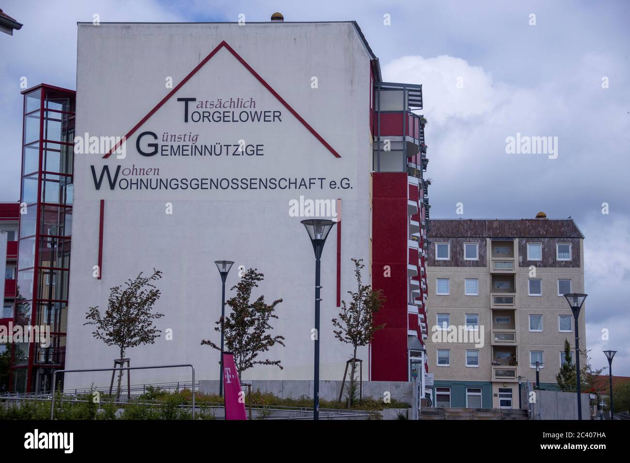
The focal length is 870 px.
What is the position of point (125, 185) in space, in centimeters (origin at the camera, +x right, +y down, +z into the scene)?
(-930, -227, 4256)

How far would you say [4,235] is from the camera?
18.5 m

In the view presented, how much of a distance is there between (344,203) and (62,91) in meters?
16.0

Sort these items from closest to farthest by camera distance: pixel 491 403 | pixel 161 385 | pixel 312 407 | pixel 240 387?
pixel 240 387
pixel 312 407
pixel 161 385
pixel 491 403

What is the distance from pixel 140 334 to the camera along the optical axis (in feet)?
115

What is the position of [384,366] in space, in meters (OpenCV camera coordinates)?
(3.31, 6.47, 41.53)

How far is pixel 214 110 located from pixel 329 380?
14674mm

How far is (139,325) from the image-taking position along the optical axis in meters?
41.1

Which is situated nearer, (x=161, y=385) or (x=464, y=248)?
(x=161, y=385)

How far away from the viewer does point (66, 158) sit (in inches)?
1770

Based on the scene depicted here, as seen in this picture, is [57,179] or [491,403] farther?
[491,403]

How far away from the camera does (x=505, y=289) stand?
3036 inches

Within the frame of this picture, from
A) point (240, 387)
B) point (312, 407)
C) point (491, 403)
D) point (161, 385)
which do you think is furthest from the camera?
point (491, 403)

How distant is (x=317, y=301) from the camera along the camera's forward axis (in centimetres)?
2088

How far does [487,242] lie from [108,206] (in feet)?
141

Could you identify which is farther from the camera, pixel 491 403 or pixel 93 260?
pixel 491 403

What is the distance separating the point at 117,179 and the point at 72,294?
597 centimetres

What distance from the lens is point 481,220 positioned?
7856cm

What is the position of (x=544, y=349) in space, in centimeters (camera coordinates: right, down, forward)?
(1979, 1015, 7456)

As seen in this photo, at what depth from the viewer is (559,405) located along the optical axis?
33.7 meters

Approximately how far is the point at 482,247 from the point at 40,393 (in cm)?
4737

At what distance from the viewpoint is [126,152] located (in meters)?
42.7
